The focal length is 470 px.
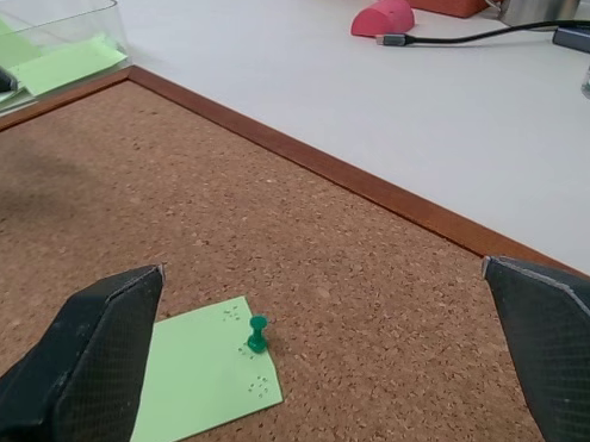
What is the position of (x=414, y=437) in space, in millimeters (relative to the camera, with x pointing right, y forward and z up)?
(39, 153, -71)

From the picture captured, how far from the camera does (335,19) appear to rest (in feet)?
1.609

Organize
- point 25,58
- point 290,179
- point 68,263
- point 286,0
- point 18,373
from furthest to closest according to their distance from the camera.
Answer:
point 286,0, point 25,58, point 290,179, point 68,263, point 18,373

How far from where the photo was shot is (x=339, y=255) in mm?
217

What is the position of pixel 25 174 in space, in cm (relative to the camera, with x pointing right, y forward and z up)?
(-16.3, 27.7, 2.8)

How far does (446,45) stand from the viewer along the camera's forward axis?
1.411 ft

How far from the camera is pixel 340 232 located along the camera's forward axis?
229mm

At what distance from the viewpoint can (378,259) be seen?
0.215 metres

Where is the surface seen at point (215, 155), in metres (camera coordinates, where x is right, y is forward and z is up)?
(-0.048, 0.284, 0.040)

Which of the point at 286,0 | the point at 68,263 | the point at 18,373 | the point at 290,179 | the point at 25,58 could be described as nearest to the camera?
the point at 18,373

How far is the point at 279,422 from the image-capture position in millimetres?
159

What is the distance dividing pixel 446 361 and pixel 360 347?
3.2cm

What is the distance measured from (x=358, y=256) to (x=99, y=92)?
0.844ft

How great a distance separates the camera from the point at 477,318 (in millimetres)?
188

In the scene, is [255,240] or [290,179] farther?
[290,179]

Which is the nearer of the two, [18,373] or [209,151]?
[18,373]

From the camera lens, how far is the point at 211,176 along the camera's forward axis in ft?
0.878

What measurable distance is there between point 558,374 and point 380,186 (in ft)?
0.593

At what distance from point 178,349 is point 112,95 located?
0.244 metres

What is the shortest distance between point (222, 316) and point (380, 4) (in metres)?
0.372

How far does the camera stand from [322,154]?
0.910 feet

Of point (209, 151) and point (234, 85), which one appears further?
point (234, 85)

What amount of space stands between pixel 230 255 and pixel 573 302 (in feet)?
0.537
